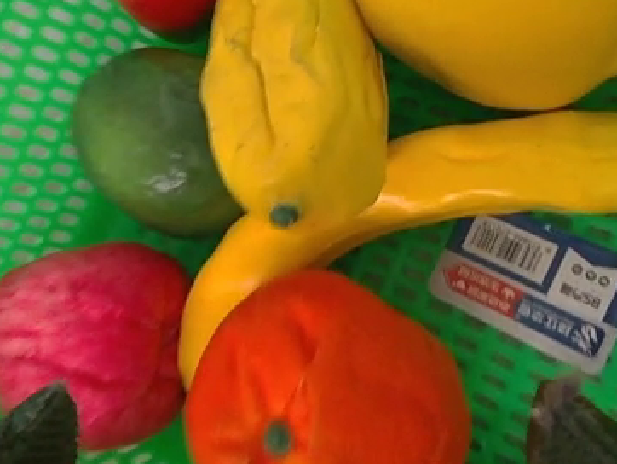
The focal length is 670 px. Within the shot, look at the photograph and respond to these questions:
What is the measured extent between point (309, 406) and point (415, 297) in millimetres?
74

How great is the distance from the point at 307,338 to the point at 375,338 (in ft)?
0.055

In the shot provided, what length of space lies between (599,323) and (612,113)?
0.060 metres

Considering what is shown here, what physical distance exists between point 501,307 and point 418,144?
0.057 meters

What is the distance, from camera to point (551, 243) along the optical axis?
0.201 metres

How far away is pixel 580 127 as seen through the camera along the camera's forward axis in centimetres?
17.5

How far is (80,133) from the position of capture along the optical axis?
20.9 cm

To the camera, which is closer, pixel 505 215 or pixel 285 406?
pixel 285 406

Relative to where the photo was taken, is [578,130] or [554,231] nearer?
[578,130]

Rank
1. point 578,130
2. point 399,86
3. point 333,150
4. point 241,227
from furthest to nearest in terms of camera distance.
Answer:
1. point 399,86
2. point 241,227
3. point 578,130
4. point 333,150

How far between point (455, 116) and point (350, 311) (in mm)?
85

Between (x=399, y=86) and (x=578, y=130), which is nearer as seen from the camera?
(x=578, y=130)

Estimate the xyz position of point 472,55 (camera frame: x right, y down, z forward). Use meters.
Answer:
(0.042, -0.045, 0.168)

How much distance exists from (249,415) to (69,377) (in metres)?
0.061

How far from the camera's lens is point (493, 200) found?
18.2 centimetres

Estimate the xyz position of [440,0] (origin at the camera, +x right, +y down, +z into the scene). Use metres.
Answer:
(0.033, -0.057, 0.162)

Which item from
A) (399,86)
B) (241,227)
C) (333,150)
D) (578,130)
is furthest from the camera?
(399,86)

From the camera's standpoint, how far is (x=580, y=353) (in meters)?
0.196

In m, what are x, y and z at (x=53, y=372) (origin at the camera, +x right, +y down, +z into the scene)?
(-0.072, 0.039, 0.189)

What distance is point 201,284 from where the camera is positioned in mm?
198

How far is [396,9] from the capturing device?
0.556 ft

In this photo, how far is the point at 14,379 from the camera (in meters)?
0.192

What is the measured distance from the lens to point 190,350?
0.647 ft
